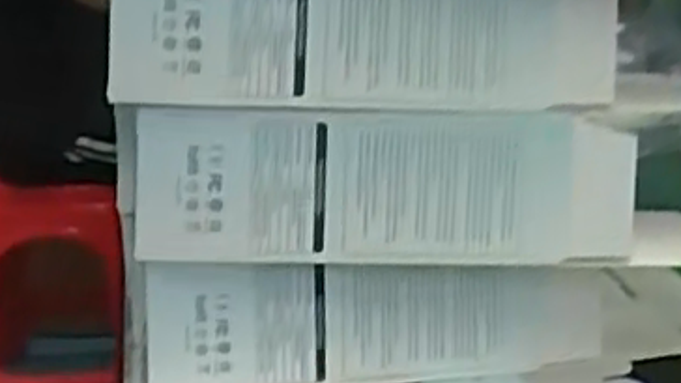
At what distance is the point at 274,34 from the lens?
39.6 cm

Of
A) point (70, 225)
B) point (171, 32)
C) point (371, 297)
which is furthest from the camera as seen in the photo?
point (70, 225)

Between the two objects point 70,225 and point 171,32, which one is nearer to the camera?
point 171,32

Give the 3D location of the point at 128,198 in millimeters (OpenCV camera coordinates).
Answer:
(-90, 3, 468)

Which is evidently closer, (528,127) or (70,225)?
(528,127)

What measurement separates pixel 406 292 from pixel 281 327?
0.052 meters

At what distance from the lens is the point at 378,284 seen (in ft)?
1.445

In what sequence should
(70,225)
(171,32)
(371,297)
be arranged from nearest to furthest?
(171,32), (371,297), (70,225)

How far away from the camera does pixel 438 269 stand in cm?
44.1

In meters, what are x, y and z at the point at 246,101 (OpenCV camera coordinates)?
(-0.035, -0.033, 0.410)

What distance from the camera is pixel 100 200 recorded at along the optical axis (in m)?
1.885

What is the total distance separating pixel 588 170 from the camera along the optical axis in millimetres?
429

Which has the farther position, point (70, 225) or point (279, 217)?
point (70, 225)

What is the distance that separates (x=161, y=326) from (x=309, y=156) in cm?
8.8

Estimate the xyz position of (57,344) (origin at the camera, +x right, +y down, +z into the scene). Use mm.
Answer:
(-608, 329, 2371)

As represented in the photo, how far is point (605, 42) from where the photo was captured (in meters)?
0.428

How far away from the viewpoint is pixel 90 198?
1.871 meters

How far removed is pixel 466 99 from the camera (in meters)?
0.427

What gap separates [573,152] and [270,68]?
121mm

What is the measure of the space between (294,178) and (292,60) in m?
0.048

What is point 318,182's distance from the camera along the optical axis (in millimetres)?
427

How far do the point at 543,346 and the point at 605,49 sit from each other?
0.127m

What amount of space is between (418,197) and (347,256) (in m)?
0.036
